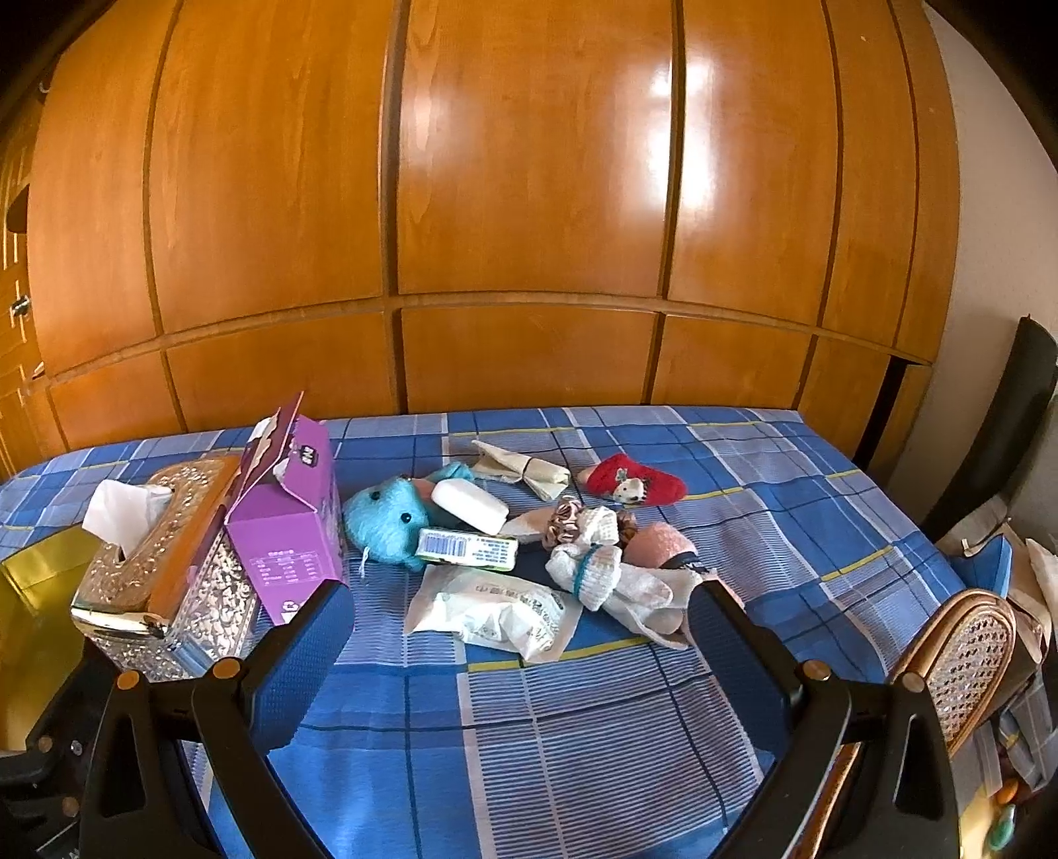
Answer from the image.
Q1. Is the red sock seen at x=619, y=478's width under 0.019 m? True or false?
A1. false

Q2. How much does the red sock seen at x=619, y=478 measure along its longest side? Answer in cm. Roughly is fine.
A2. Best guess, 10 cm.

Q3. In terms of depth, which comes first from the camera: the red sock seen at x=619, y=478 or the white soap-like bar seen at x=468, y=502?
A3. Should be the white soap-like bar.

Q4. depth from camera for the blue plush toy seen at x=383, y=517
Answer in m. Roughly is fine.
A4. Roughly 0.30 m from the viewpoint.

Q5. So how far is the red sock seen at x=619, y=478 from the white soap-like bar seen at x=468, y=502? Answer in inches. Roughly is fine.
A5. Straight line: 7 in.

